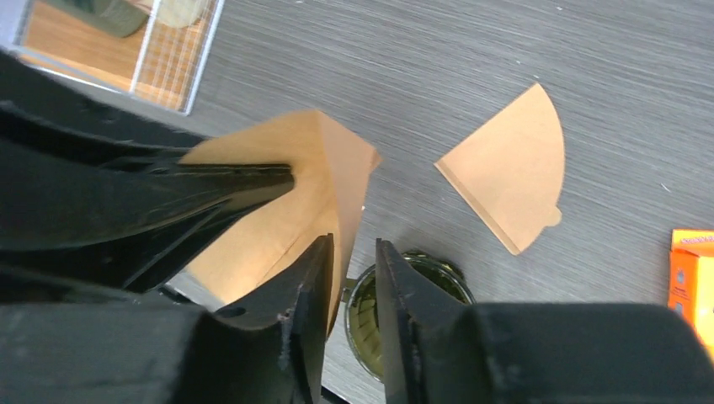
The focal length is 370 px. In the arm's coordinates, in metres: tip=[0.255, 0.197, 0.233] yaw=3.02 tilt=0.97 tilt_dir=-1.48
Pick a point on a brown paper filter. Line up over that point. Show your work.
Brown paper filter: pixel (504, 167)
Spot straight below the gripper: (420, 232)
Gap right in the image: about 0.078 m
Gap up in the image: about 0.061 m
Image right, in the arm's axes = (cos(yaw), sin(yaw)) = (cos(3.02), sin(3.02)) = (-0.993, 0.121)
Image up, in the arm's axes = (-sin(yaw), cos(yaw)) = (-0.121, -0.993)
Move = gap right * image right + gap up * image up = 0.078 * (-0.993, 0.121) + 0.061 * (-0.121, -0.993) = (-0.085, -0.051) m
Goal = tip + move = (0.255, 0.197) + (-0.085, -0.051) = (0.170, 0.146) m
Distance to move = sqrt((-0.085)^2 + (-0.051)^2) = 0.099 m
Already lined up (within 0.02 m)? 0.099 >= 0.02, so no
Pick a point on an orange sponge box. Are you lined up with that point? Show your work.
Orange sponge box: pixel (692, 241)
Spot straight below the gripper: (420, 232)
Gap right in the image: about 0.222 m
Gap up in the image: about -0.005 m
Image right, in the arm's axes = (cos(yaw), sin(yaw)) = (cos(3.02), sin(3.02)) = (-0.993, 0.121)
Image up, in the arm's axes = (-sin(yaw), cos(yaw)) = (-0.121, -0.993)
Move = gap right * image right + gap up * image up = 0.222 * (-0.993, 0.121) + (-0.005) * (-0.121, -0.993) = (-0.220, 0.032) m
Goal = tip + move = (0.255, 0.197) + (-0.220, 0.032) = (0.035, 0.229) m
Distance to move = sqrt((-0.220)^2 + 0.032^2) = 0.222 m
Lined up (within 0.02 m)? 0.222 >= 0.02, so no
